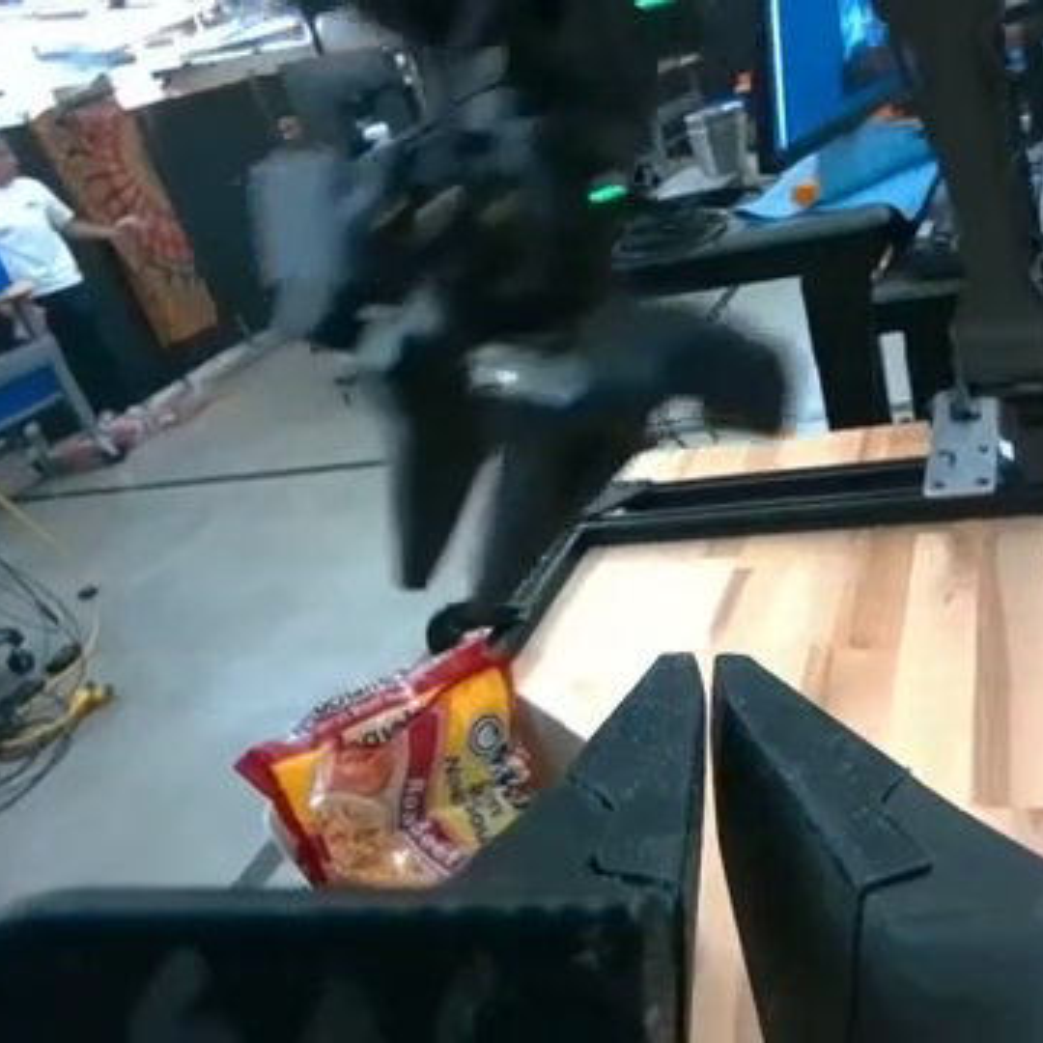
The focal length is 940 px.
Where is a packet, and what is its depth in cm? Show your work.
Position in the image: (395, 780)
Endpoints: (293, 836), (514, 726)
Size in the image = √((514 - 293)² + (836 - 726)²) = 247 px
Actual size ≈ 11.4 cm
Distance from the camera = focal length · actual size / size in the image = 940 · 11.4 / 247 = 43.4 cm
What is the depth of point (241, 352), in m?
5.947
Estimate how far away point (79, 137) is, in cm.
501.4
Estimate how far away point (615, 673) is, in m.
0.636
